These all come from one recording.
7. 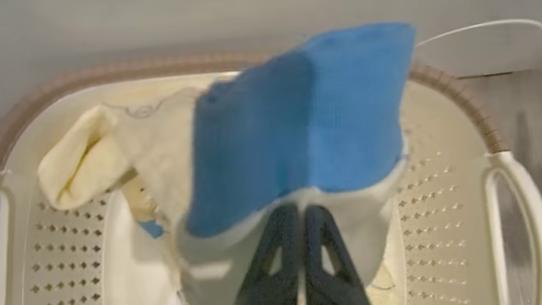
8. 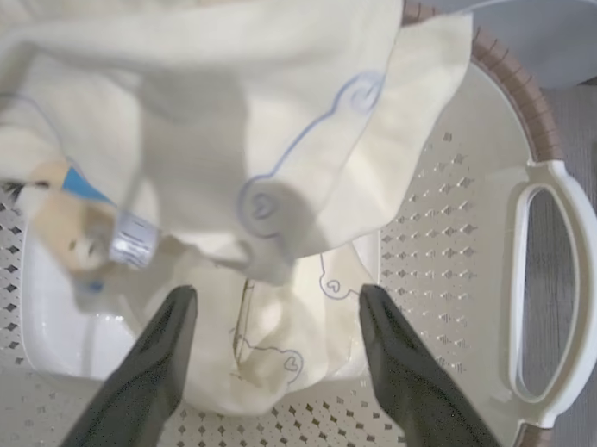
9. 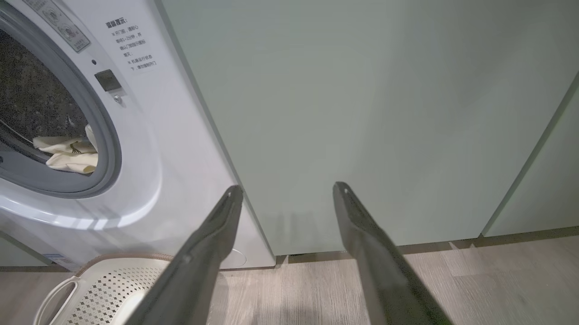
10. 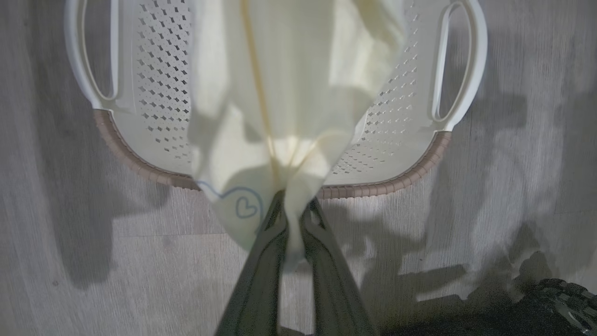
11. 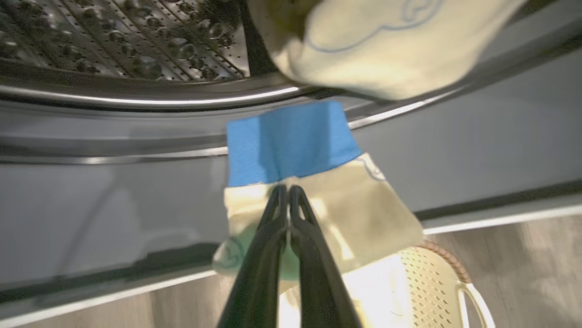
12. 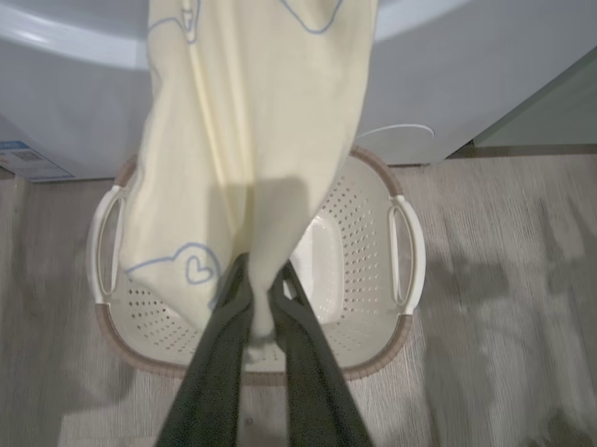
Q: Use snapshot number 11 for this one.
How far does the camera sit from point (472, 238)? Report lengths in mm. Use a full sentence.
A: Measured from the camera, point (472, 238) is 410 mm away.
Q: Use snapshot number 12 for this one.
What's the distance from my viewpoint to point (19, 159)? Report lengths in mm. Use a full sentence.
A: Measured from the camera, point (19, 159) is 325 mm away.
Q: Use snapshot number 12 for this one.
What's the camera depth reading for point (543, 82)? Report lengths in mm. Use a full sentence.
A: The distance from the camera to point (543, 82) is 282 mm.
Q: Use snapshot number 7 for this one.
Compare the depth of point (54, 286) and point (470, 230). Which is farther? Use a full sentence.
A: Between point (54, 286) and point (470, 230), the one lying at greater depth is point (54, 286).
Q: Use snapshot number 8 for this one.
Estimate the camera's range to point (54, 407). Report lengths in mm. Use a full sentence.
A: From the lens, point (54, 407) is about 241 mm away.
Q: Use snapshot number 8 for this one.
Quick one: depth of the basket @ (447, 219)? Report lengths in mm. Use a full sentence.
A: In camera coordinates, the basket @ (447, 219) has a depth of 208 mm.
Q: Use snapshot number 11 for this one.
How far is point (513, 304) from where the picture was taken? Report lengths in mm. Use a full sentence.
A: Point (513, 304) is at a depth of 378 mm.
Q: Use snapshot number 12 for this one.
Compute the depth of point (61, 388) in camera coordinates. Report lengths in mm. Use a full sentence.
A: Looking through the camera, point (61, 388) is about 371 mm away.
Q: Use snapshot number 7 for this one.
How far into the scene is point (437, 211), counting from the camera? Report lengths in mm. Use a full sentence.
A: Along the camera's viewing axis, point (437, 211) is 293 mm out.
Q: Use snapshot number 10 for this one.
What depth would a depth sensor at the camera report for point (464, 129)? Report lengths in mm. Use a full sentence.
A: From the lens, point (464, 129) is about 341 mm away.
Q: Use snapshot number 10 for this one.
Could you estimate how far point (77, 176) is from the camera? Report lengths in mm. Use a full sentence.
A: In camera coordinates, point (77, 176) has a depth of 342 mm.
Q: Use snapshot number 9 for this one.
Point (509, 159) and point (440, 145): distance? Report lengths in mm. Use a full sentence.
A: In the real scene, point (509, 159) and point (440, 145) are separated by 115 mm, point to point.
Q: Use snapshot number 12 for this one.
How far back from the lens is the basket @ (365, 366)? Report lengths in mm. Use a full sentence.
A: The distance from the camera to the basket @ (365, 366) is 272 mm.
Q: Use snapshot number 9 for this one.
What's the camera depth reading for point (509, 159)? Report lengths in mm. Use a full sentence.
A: Point (509, 159) is at a depth of 298 mm.
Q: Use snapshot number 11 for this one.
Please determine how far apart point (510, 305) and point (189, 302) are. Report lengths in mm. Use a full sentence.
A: The actual distance between point (510, 305) and point (189, 302) is close to 598 mm.
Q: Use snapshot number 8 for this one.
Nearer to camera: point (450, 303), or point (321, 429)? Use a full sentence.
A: From the camera's viewpoint, the closer of point (450, 303) and point (321, 429) is point (450, 303).
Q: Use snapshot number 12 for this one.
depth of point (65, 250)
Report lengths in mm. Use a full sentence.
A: Looking through the camera, point (65, 250) is about 413 mm away.
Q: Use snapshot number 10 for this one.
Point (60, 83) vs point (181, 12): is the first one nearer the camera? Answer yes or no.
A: no
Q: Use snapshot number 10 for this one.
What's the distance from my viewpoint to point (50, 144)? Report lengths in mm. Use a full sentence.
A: Seen from the camera, point (50, 144) lies at a depth of 335 mm.
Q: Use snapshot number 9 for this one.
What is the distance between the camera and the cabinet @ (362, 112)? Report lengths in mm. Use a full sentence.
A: The scene depth at the cabinet @ (362, 112) is 254 mm.
